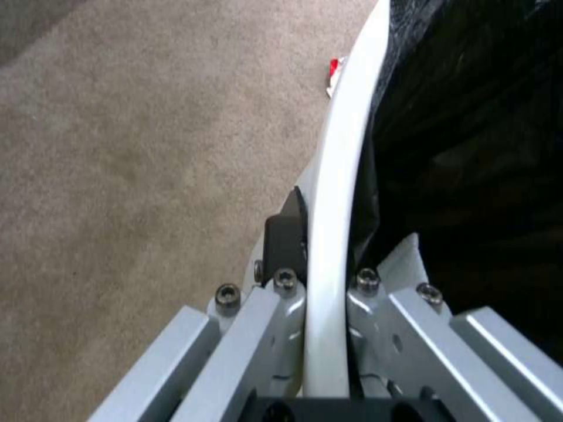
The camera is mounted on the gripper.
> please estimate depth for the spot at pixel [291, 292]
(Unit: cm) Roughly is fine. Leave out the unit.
9
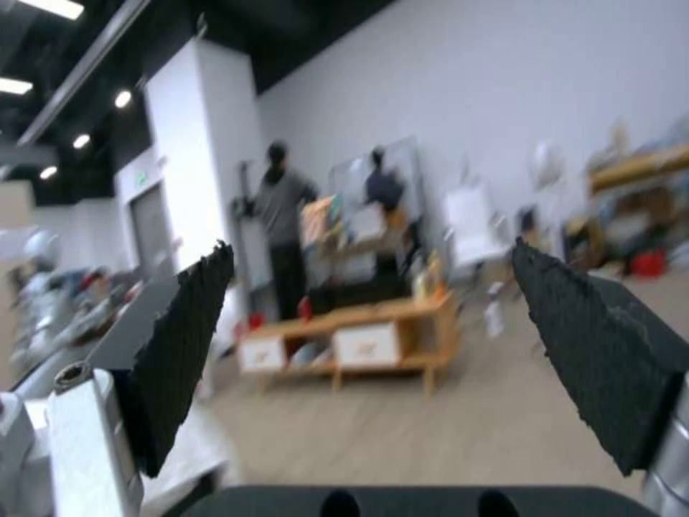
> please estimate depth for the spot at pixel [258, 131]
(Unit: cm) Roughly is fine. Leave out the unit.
535
